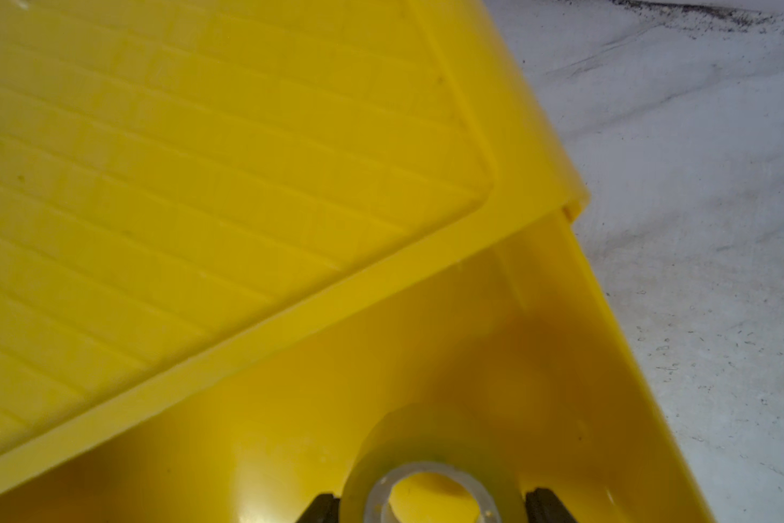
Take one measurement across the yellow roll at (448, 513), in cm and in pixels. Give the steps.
Physical size ≈ 4.4 cm
Edges: (340, 513), (524, 513)
Size in pixels = 524 - 340 = 184 px
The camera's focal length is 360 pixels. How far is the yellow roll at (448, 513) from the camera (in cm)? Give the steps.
Distance from the camera = focal length · physical size / size in pixels = 360 · 4.4 / 184 = 8.6 cm
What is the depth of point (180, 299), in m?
0.07
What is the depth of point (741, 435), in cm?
25.1
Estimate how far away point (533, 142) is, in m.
0.06
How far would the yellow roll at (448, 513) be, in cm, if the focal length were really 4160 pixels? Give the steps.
Distance from the camera = focal length · physical size / size in pixels = 4160 · 4.4 / 184 = 99.5 cm
